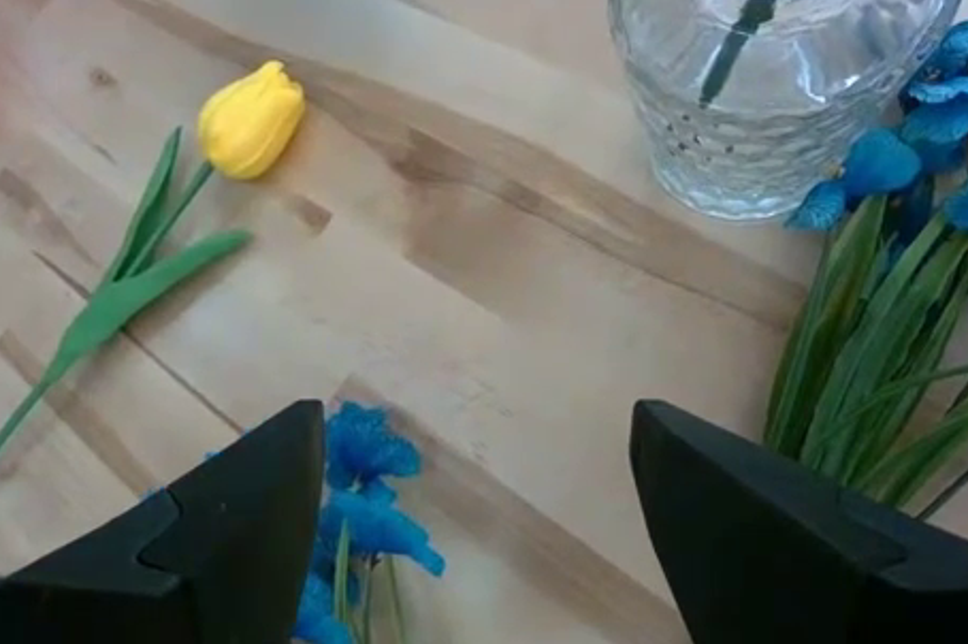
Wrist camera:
I want to touch the blue spray at [359, 506]. How should I move, in my own frame (mm)? Return JSON. Positive means left and up and forward.
=> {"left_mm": 31, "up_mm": -60, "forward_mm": 66}
